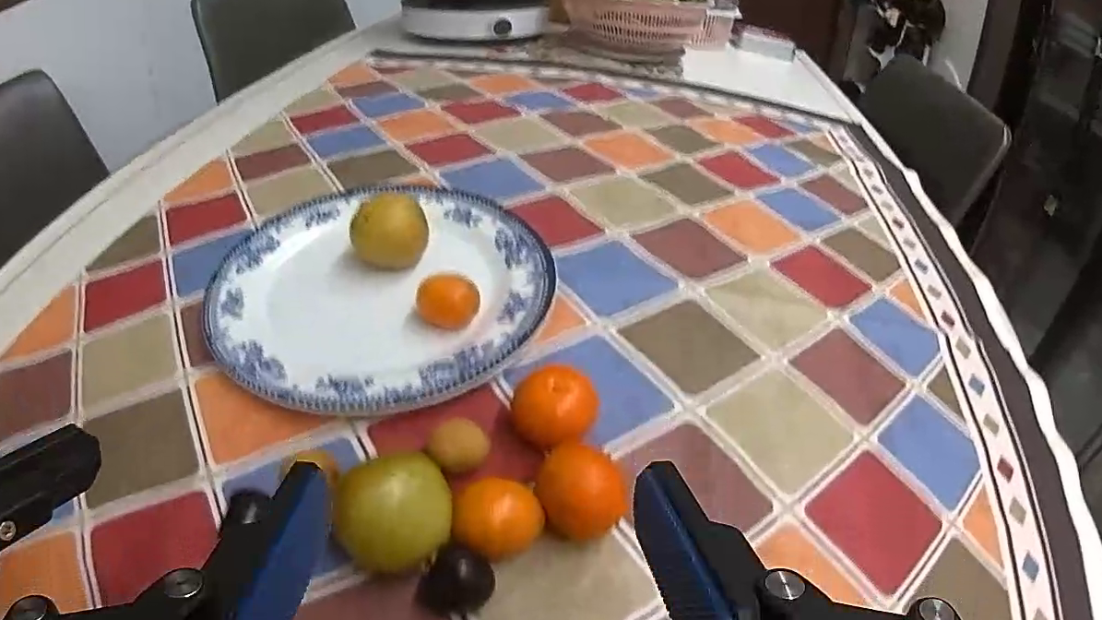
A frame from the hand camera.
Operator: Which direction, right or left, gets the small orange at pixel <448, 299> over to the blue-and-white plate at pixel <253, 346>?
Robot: left
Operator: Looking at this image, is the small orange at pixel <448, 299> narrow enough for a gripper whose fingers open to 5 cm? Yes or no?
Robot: yes
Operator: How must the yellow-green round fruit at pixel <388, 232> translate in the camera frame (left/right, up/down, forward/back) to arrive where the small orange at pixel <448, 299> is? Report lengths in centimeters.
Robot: 3.8 cm to the right / 4.1 cm down / 2.5 cm back
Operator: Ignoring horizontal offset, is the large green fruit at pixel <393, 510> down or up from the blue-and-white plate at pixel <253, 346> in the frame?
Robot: down
